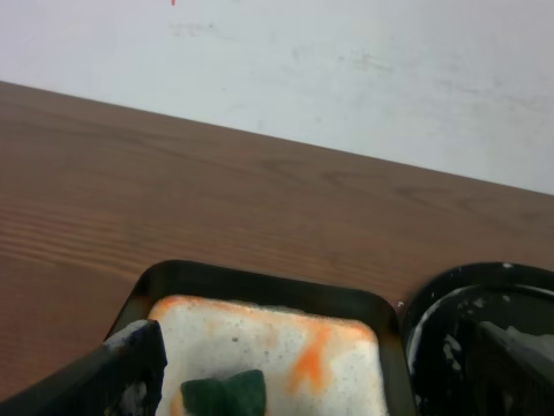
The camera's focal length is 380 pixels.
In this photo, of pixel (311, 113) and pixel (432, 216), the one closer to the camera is pixel (432, 216).
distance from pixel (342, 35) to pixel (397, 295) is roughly 35 centimetres
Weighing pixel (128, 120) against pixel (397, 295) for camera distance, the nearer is pixel (397, 295).
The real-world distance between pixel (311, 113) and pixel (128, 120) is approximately 27 centimetres.
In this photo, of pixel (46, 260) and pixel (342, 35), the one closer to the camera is pixel (46, 260).
